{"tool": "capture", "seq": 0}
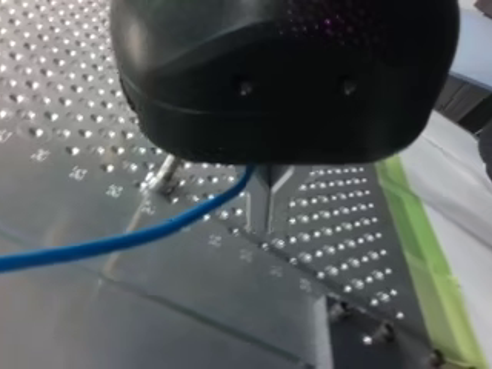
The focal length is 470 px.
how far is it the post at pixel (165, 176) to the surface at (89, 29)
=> Looks like 17.4 cm.
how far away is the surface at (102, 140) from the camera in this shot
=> 26.9 cm.
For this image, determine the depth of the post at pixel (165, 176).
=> The post at pixel (165, 176) sits about 26.2 cm away.
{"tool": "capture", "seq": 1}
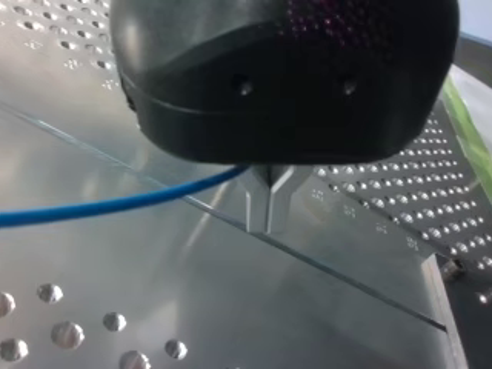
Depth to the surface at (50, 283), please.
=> Around 13.4 cm.
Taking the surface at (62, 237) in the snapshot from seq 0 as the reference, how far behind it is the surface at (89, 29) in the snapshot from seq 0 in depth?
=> Just about 16.4 cm.
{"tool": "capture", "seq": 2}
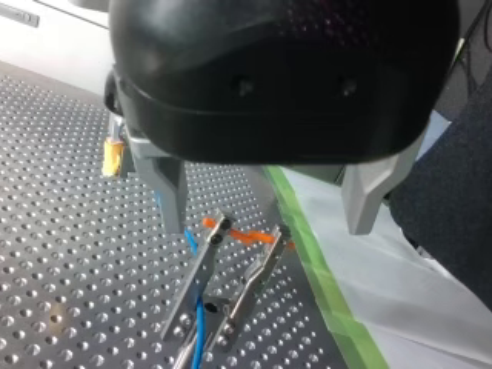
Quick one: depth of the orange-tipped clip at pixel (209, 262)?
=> 17.7 cm or so.
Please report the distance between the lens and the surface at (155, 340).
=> Maybe 33.5 cm.
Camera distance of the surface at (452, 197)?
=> The depth is 82.8 cm.
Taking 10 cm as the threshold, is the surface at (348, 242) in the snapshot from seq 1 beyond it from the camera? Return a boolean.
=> true
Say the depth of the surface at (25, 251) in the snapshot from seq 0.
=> About 18.7 cm from the camera.
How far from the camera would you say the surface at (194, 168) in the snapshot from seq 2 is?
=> Its depth is about 66.4 cm.
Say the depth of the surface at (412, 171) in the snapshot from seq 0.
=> It's 53.6 cm away.
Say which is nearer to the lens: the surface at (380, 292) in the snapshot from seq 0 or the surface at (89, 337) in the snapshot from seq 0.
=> The surface at (89, 337) in the snapshot from seq 0 is nearer the lens.
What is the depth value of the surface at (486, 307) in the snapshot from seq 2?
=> About 70.9 cm.
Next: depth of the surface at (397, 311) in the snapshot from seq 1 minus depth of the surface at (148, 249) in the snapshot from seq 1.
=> The surface at (397, 311) in the snapshot from seq 1 is 4.5 cm farther back.
